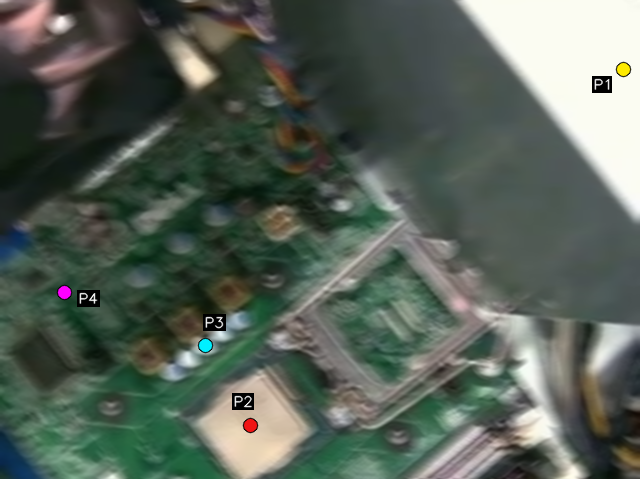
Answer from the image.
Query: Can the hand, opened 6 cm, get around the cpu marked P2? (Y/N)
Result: Y
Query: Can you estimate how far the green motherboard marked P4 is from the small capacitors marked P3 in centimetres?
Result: 5.8 cm
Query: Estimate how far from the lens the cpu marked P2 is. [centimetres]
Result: 23.1 cm
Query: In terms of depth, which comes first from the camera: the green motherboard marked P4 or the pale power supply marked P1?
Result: the pale power supply
